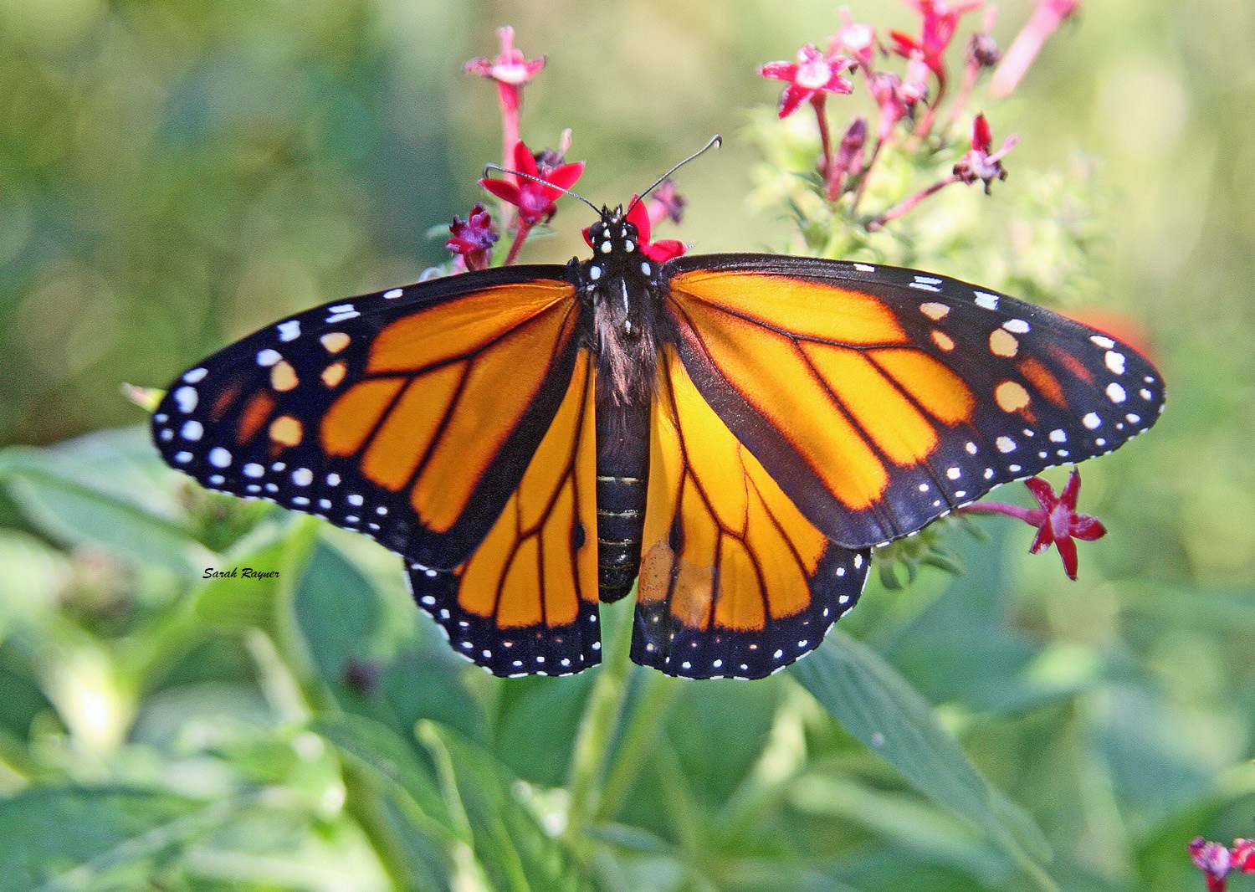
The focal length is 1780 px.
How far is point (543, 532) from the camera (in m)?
0.178
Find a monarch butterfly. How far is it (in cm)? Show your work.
Location: (650, 437)
Opposite edges: (168, 459), (1162, 407)
Apparent span = sqrt((1162 - 168)^2 + (459 - 407)^2) = 995 px
True span ≈ 9.7 cm
Distance = focal length * true span / apparent span = 1780 * 9.7 / 995 = 17.4 cm
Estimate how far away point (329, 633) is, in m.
0.214
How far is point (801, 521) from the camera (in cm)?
17.4
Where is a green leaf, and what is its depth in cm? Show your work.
Location: (913, 740)
Opposite edges: (817, 650), (1043, 861)
Apparent span = sqrt((1043 - 817)^2 + (861 - 650)^2) = 309 px
True span ≈ 3.0 cm
Distance = focal length * true span / apparent span = 1780 * 3.0 / 309 = 17.3 cm
